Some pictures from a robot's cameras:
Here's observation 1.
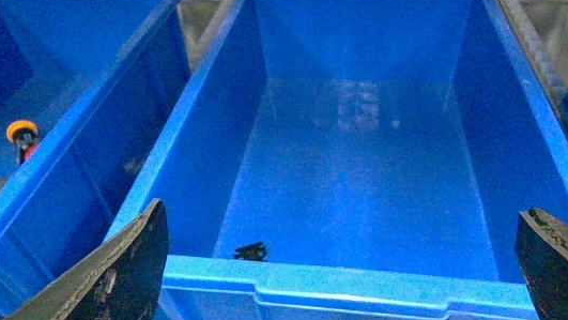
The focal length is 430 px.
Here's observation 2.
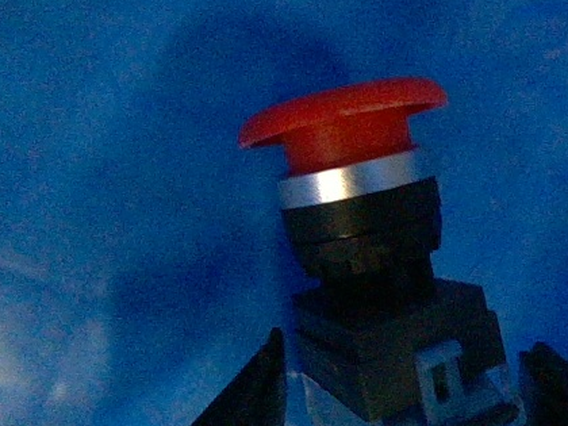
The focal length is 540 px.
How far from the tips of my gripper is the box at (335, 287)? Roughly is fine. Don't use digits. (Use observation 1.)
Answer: Seven inches
